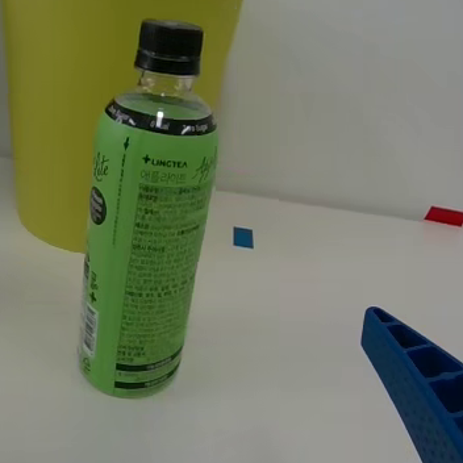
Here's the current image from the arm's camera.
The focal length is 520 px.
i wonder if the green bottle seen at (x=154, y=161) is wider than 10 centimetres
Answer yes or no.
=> no
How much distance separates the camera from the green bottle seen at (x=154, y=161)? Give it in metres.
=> 0.238
